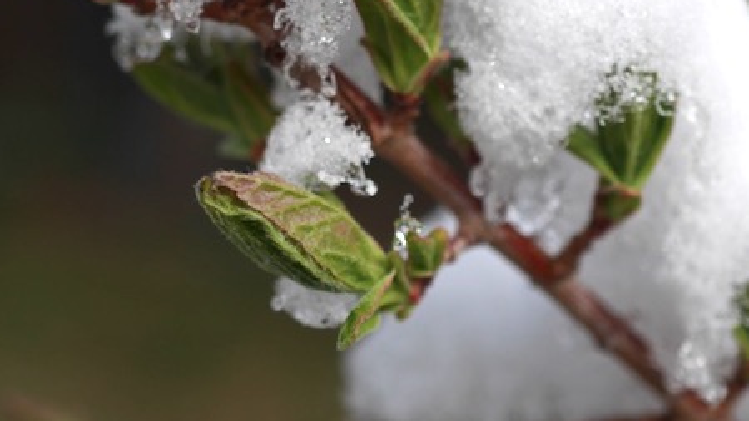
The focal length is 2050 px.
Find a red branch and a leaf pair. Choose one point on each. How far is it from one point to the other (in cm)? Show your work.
Red branch: at (476, 223), depth ≈ 22.6 cm
Leaf pair: at (318, 245), depth ≈ 20.8 cm
Offset in the image plane ≈ 1.6 cm
Depth offset = 22.6 - 20.8 = 1.8 cm
Total distance = √(offset in the image plane² + depth offset²) = √(1.6² + 1.8²) = 2.4 cm
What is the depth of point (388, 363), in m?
0.272
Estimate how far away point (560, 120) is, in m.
0.224
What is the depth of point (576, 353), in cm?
26.3
